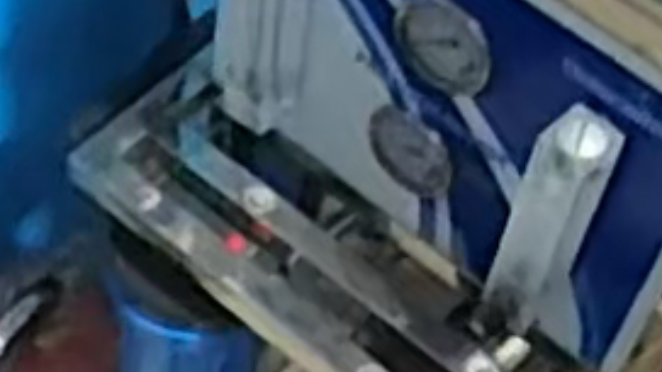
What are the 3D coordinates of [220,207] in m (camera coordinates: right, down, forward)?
(-0.076, 0.015, 1.058)

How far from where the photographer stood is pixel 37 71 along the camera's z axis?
49.22 inches

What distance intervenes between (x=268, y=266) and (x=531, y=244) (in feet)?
0.74

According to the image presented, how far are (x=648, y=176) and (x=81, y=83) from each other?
55.9 centimetres

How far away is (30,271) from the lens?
4.253 feet

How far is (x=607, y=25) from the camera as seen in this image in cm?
81.0

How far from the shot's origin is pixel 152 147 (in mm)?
1078

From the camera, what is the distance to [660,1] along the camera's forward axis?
2.516 feet

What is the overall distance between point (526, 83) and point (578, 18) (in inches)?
2.33

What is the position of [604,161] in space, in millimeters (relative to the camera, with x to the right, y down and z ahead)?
(144, -13, 822)

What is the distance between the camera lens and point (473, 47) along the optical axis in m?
0.87

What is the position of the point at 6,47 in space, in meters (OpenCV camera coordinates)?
(-0.253, -0.108, 1.192)

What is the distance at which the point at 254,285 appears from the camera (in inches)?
40.78

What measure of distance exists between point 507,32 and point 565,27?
3.9 centimetres

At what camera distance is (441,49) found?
89.1 centimetres

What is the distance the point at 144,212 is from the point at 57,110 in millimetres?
282

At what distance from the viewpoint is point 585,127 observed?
817 mm

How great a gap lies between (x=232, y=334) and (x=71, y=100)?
29.7 cm
